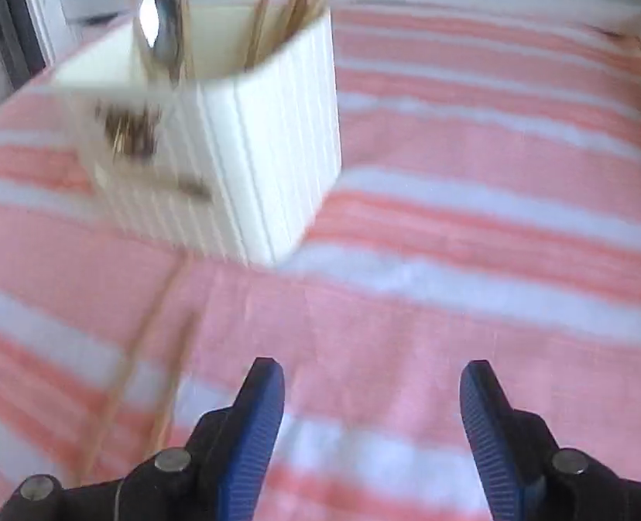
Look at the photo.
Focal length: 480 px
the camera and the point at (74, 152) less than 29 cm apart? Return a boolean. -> false
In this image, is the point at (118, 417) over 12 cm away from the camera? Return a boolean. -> true
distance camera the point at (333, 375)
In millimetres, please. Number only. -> 239
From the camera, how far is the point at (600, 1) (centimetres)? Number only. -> 49.3
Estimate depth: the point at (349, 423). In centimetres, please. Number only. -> 22.0
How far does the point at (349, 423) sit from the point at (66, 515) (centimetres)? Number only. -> 16.6
